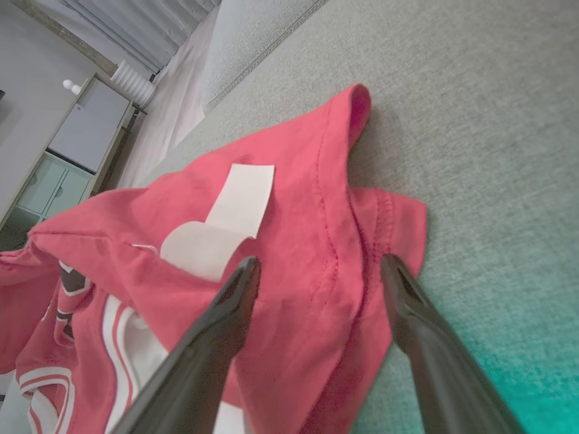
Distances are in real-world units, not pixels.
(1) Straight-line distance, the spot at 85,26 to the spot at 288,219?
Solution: About 4243 mm
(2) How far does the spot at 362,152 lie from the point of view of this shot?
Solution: About 131 mm
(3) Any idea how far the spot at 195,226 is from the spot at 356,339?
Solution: About 82 mm
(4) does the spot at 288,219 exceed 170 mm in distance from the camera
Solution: No
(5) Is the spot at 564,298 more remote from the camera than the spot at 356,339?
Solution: No
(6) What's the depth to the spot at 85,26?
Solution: About 3272 mm
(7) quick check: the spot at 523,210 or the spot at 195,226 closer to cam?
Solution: The spot at 523,210
